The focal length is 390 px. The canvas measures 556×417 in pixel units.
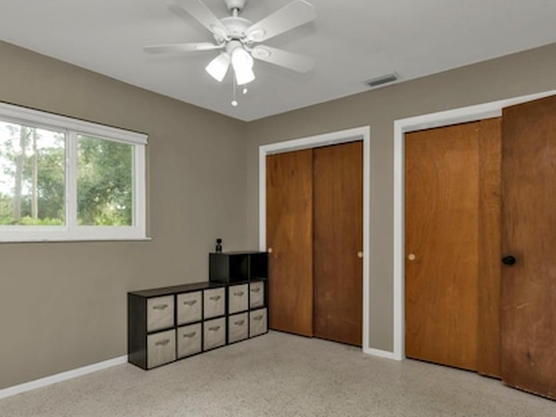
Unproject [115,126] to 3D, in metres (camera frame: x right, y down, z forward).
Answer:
(-1.42, -0.70, 3.35)

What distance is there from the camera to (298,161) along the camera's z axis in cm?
441

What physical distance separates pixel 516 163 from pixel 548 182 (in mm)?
249

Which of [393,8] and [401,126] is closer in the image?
[393,8]

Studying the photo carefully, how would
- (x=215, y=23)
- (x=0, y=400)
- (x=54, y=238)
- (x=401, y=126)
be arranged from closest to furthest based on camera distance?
(x=215, y=23) → (x=0, y=400) → (x=54, y=238) → (x=401, y=126)

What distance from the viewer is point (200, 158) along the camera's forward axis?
4136mm

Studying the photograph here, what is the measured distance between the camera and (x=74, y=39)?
2.68m

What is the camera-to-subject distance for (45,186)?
2.94 meters

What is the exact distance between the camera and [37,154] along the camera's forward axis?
2.90m

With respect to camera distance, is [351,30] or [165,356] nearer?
[351,30]

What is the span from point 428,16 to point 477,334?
2400 millimetres

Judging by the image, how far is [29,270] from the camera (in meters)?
2.71

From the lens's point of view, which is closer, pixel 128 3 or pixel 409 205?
pixel 128 3

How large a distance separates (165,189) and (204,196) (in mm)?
517

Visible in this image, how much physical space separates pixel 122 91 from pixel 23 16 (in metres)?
1.06

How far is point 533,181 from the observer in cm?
287

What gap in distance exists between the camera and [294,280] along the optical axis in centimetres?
437

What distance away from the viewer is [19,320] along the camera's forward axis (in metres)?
2.63

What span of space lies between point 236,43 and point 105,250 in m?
2.01

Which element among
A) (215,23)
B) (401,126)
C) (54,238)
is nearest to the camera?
(215,23)

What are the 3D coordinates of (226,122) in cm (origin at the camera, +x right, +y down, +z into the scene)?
(-61, -97, 450)

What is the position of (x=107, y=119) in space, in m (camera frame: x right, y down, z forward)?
(-1.46, -0.75, 3.29)

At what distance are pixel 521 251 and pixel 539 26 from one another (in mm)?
1474
